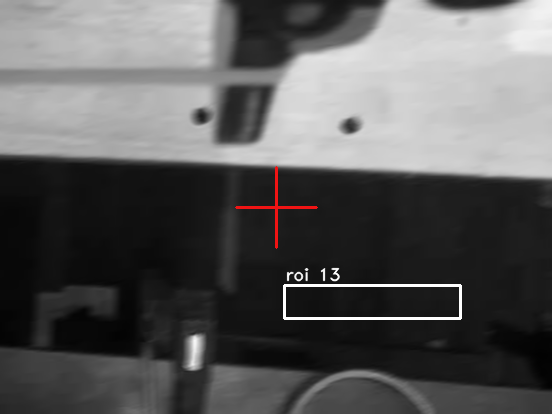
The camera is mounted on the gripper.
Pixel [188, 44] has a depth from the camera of 51 cm.
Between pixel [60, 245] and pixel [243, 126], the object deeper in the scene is pixel [60, 245].
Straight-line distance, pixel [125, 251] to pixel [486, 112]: 84 cm.
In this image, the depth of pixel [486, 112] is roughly 53 cm.
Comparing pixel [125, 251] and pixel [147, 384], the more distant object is pixel [125, 251].
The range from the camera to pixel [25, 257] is 128 cm.
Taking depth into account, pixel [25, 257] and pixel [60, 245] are 5 cm apart.
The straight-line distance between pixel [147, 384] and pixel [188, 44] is 20 cm.
